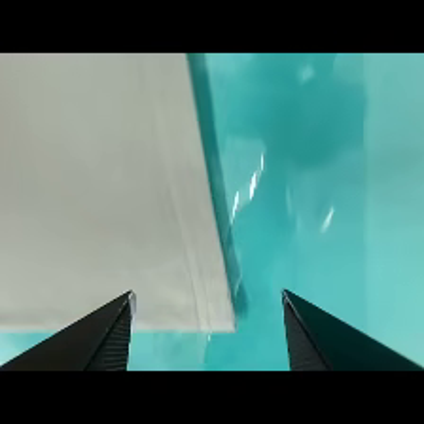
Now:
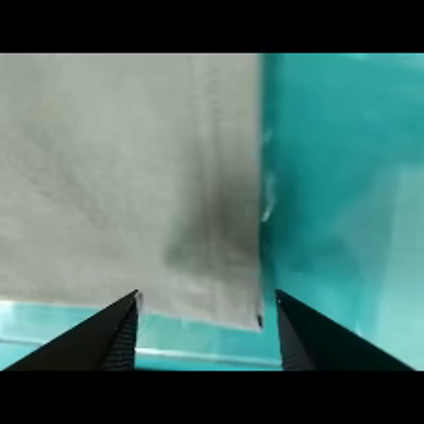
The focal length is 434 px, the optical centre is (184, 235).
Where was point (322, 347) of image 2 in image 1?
on the gripper
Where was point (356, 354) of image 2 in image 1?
on the gripper
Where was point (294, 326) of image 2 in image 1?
on the gripper
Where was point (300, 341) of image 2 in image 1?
on the gripper
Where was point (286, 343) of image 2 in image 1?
on the gripper
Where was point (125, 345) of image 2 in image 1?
on the gripper
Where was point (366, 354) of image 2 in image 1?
on the gripper
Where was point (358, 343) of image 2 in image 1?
on the gripper
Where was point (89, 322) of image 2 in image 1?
on the gripper
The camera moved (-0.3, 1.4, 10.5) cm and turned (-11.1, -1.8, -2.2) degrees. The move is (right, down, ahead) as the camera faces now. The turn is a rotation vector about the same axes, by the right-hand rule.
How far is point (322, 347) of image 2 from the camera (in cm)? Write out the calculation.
In image 1: it moves with the camera, so can't triangulate
Depth by eye ≈ 12.1 cm
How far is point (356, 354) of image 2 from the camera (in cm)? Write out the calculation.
In image 1: it moves with the camera, so can't triangulate
Depth by eye ≈ 11.2 cm
